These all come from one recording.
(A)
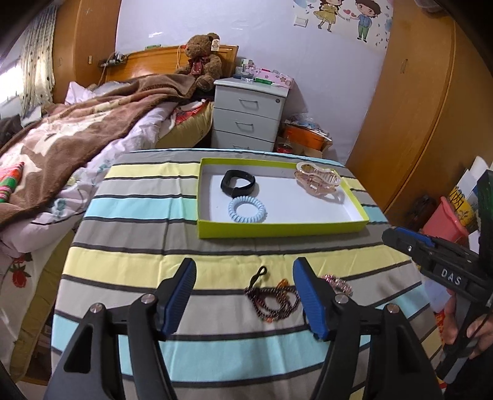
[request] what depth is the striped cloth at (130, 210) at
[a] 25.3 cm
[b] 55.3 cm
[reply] [a]
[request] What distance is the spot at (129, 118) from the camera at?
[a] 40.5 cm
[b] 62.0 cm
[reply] [b]
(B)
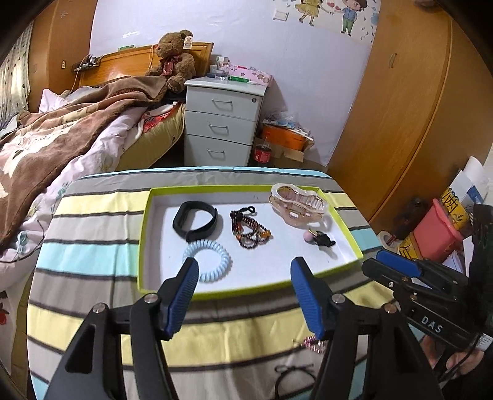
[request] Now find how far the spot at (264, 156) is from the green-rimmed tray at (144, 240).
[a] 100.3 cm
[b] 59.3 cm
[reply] [a]
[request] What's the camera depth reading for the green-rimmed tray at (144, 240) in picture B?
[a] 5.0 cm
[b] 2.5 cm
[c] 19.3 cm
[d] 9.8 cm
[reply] [c]
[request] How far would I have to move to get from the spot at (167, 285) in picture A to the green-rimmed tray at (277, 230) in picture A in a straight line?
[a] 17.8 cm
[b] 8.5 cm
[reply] [a]
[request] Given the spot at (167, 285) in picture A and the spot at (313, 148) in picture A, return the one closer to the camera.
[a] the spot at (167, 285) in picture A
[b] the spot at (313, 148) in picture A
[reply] [a]
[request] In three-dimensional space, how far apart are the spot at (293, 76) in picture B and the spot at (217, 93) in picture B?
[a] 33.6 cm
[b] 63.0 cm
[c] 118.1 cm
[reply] [b]
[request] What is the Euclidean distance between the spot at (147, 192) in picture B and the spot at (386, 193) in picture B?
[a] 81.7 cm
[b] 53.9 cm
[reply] [a]
